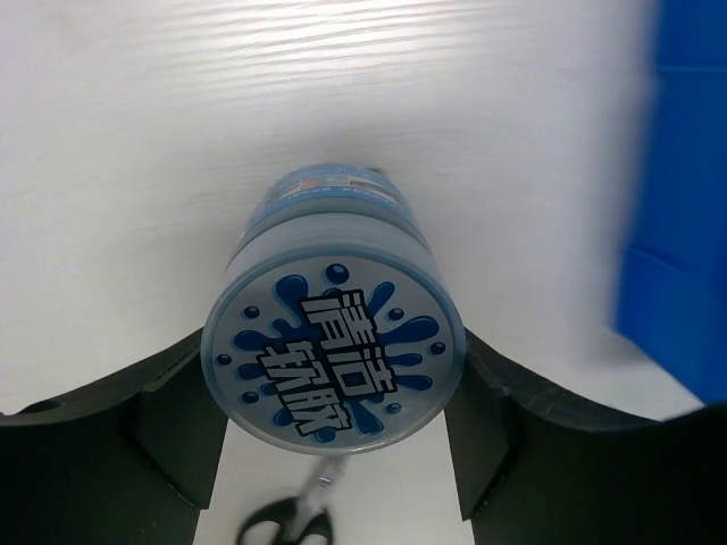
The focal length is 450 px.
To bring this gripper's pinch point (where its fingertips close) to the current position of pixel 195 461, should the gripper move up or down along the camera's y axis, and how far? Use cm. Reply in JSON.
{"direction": "down", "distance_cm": 2.7}

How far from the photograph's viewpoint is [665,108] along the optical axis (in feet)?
0.616

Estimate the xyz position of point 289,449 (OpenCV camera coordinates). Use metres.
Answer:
(-0.018, 0.046, 0.120)

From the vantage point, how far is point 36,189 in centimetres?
19.4

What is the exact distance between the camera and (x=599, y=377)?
0.256m

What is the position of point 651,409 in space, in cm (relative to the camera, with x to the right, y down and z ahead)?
(18.0, 8.0, 26.8)

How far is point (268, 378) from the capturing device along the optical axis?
108 mm

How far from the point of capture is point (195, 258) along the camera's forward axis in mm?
212

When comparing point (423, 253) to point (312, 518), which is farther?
point (312, 518)

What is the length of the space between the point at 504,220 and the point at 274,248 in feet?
0.486

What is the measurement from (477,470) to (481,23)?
16.7 cm

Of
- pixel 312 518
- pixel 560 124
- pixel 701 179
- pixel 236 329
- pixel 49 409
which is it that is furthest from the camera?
pixel 312 518

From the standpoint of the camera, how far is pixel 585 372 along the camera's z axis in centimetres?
25.4

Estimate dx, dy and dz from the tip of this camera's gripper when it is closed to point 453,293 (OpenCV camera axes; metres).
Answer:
(0.056, -0.008, 0.078)

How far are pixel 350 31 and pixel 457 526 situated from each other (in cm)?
30.3

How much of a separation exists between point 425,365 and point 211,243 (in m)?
0.137

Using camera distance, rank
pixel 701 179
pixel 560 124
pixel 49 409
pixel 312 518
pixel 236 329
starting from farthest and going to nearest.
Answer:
1. pixel 312 518
2. pixel 560 124
3. pixel 701 179
4. pixel 236 329
5. pixel 49 409

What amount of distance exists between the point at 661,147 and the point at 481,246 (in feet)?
0.286

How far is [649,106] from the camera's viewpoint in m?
0.195

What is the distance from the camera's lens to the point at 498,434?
83 millimetres

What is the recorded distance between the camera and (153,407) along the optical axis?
0.278 feet

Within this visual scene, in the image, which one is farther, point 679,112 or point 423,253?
point 679,112

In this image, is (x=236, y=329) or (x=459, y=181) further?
(x=459, y=181)

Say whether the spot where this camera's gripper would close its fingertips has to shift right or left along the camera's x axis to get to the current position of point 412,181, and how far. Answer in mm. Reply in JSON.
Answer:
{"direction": "right", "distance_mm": 32}

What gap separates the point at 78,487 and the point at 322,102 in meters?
0.163

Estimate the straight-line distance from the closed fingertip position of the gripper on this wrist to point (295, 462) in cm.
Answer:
15.5

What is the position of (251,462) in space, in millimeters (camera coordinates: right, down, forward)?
(-62, 111, 266)
